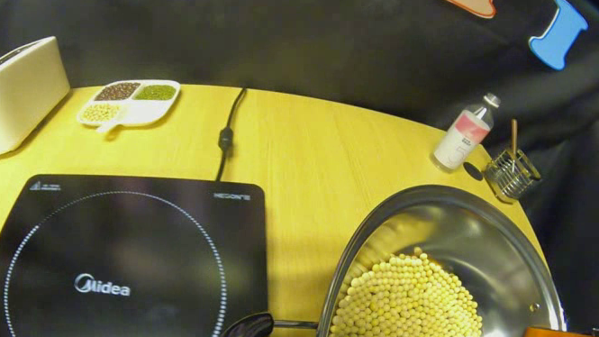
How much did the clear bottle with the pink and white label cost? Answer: Can't tell from the photo.
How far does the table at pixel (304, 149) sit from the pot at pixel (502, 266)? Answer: I'd say 30.1 cm.
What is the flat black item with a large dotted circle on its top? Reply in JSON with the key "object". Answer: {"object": "induction cooktop"}
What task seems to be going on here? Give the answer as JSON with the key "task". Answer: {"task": "cooking or preparing beans in a pan"}
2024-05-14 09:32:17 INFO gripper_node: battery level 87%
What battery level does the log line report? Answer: 87%
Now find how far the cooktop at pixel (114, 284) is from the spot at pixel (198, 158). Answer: Best guess: 21.0 cm.
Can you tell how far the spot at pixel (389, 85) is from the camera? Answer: About 53.2 cm from the camera.
